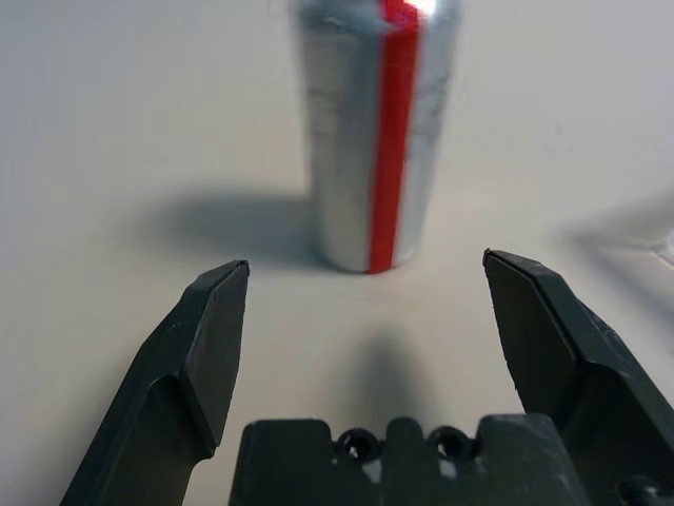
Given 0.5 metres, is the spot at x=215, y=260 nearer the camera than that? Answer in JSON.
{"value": true}
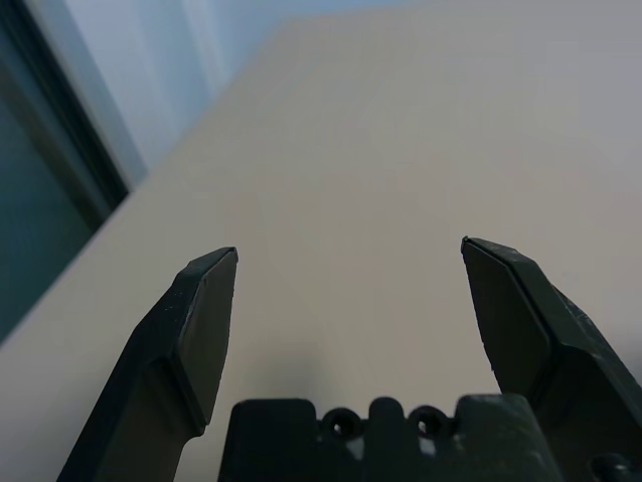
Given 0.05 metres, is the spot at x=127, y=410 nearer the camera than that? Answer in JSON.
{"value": false}
